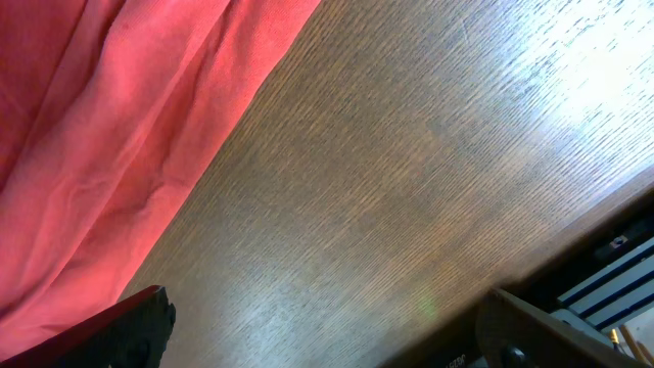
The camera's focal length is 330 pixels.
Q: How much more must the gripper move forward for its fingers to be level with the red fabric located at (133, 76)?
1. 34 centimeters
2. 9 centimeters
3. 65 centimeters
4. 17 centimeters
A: 2
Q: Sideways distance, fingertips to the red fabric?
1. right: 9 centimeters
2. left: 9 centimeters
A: 2
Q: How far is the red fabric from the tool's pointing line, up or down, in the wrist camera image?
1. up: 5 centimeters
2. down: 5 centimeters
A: 1
